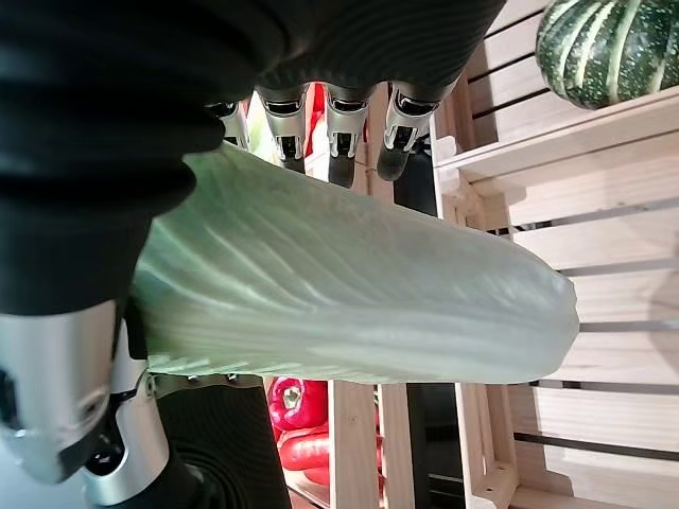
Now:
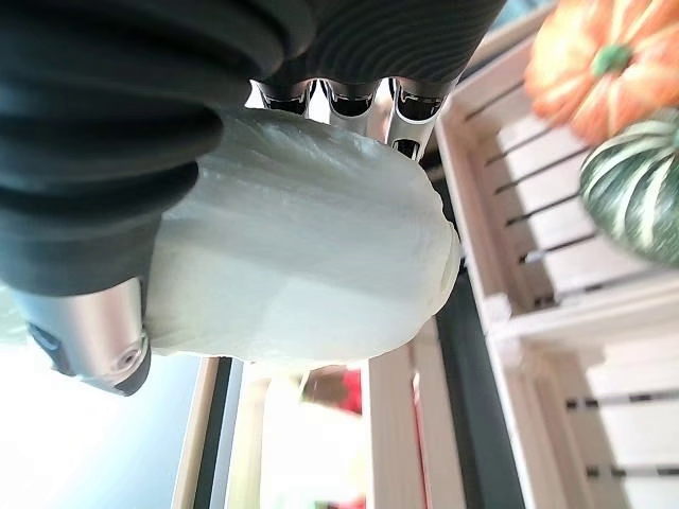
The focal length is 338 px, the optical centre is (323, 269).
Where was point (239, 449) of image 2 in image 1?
hidden
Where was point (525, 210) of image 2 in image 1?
[487, 68]
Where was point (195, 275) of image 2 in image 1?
moved
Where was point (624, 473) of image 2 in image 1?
hidden
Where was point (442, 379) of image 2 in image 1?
hidden
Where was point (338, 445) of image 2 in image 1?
hidden
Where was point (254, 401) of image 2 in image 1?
hidden
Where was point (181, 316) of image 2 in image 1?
moved
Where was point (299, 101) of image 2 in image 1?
on the gripper
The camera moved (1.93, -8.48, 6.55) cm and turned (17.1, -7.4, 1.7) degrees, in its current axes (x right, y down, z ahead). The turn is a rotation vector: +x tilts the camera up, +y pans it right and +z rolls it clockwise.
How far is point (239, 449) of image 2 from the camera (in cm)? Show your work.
In image 1: hidden, so can't triangulate
Depth by eye ≈ 61.1 cm
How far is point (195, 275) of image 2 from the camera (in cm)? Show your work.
In image 1: it moved, so can't triangulate
Depth by eye ≈ 8.6 cm
